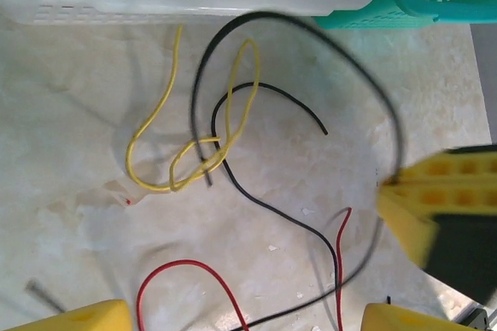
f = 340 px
Q: In terms of the image's left and right, which way does the white basket near (98, 5) go to reach the teal basket near (396, 8)?
[A] left [B] right
A: B
Q: Can you tell whether the white basket near (98, 5) is farther from the camera or closer to it than the teal basket near (396, 8)?
[A] closer [B] farther
A: A
